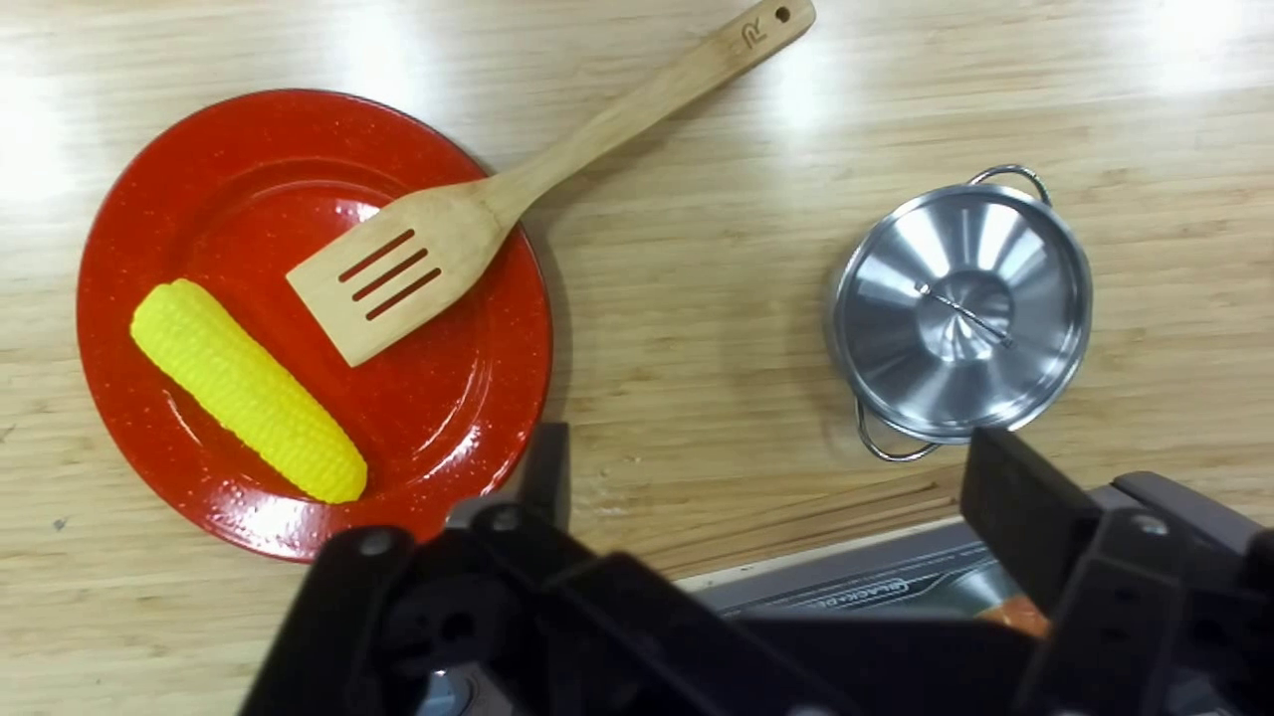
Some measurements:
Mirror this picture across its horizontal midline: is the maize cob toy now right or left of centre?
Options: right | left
left
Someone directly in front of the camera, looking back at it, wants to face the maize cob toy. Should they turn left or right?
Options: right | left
right
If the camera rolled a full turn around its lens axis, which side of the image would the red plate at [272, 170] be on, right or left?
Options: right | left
left
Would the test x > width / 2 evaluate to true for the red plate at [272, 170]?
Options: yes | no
no
